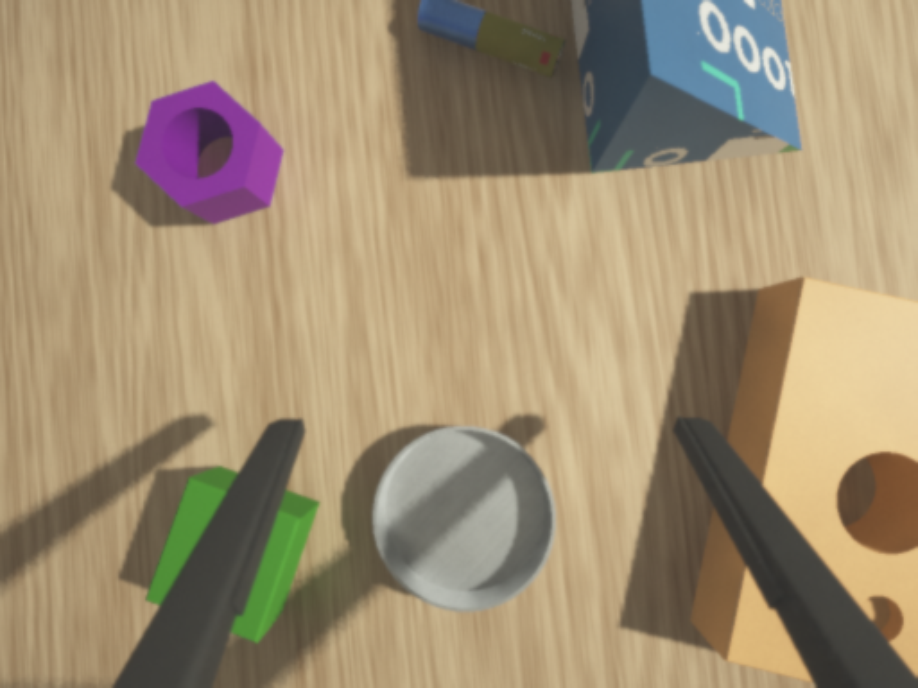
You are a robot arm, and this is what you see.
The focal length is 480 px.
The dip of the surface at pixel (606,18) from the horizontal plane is 90°.
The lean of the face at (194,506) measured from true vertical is 90°.
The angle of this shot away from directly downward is 3°.
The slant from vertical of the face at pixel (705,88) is 52°.
